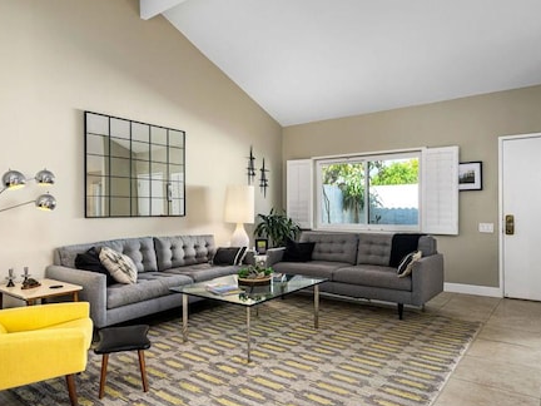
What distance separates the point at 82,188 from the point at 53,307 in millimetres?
1860

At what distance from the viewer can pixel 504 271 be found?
567 centimetres

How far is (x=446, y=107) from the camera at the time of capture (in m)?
5.99

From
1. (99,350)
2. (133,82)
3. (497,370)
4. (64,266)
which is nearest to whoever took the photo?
(99,350)

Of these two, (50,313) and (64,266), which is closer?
(50,313)

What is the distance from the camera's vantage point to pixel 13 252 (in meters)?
3.64

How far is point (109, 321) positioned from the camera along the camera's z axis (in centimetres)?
348

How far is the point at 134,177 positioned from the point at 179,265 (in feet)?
3.91

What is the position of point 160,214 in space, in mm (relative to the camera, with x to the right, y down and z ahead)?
(-1392, 152, 5133)

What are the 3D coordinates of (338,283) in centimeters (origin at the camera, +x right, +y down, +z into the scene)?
(77, 94, 491)

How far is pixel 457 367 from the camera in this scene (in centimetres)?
323

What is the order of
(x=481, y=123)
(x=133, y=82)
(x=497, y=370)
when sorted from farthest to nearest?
(x=481, y=123), (x=133, y=82), (x=497, y=370)

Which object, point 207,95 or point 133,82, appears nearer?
point 133,82

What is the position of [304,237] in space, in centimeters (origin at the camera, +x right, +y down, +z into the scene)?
(47, 49, 600)

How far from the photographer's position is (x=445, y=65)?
5333 mm

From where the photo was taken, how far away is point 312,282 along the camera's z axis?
411cm

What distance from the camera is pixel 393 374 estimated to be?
120 inches

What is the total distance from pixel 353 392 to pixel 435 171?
13.3ft

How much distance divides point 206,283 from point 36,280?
1.54m

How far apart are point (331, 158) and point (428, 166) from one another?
59.3 inches

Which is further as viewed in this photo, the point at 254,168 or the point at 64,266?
the point at 254,168

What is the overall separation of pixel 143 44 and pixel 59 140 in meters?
1.68

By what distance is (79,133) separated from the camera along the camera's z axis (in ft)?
13.9
